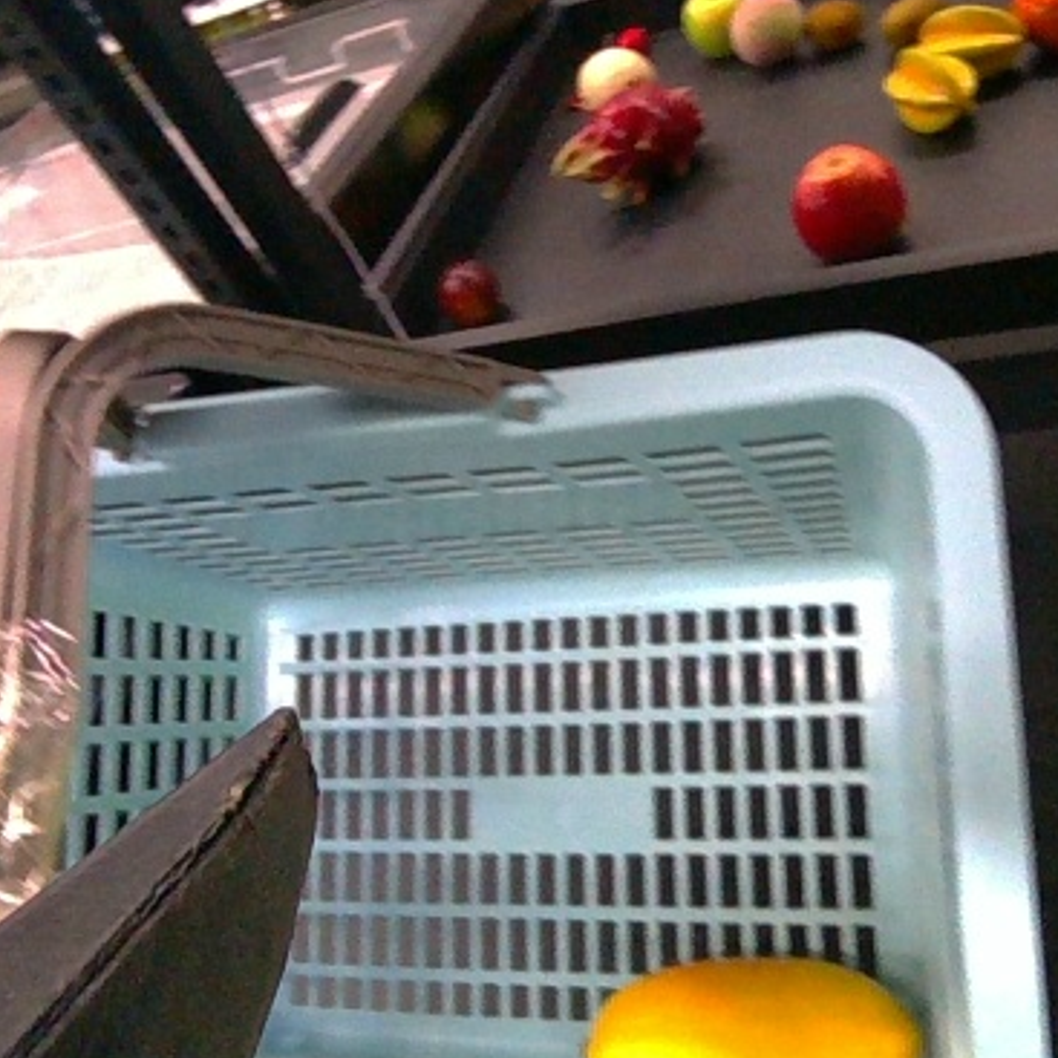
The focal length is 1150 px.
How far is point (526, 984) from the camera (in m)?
0.495
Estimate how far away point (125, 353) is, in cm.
25.5
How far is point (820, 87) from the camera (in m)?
1.253
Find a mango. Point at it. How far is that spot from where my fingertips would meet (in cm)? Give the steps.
Where the fingertips would meet: at (752, 738), depth ≈ 10.0 cm
Mango: at (750, 1047), depth ≈ 39.2 cm
Forward = object depth - fingertip depth = 39.2 - 10.0 = 29.2 cm
Right of the fingertips ≈ 2.3 cm
Down from the fingertips ≈ 17.2 cm
Straight-line distance = √(forward² + right² + down²) = √(29.2² + 2.3² + 17.2²) = 34.0 cm
